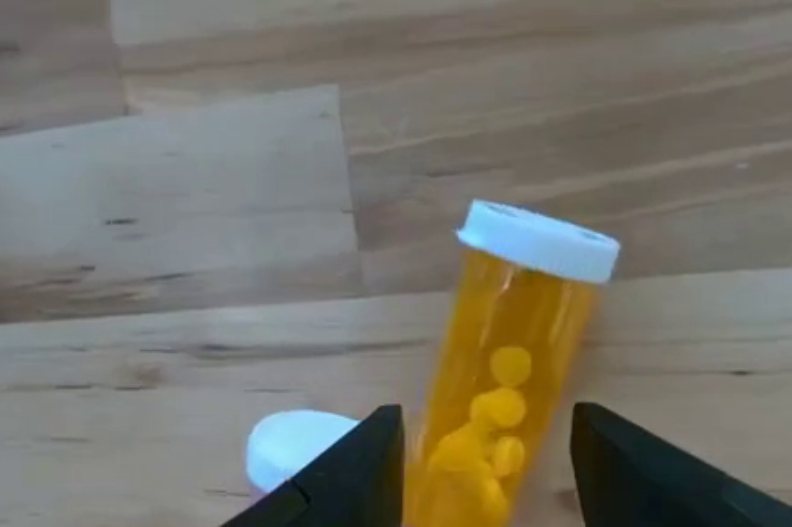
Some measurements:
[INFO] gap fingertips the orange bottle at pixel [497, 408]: 0.007 m
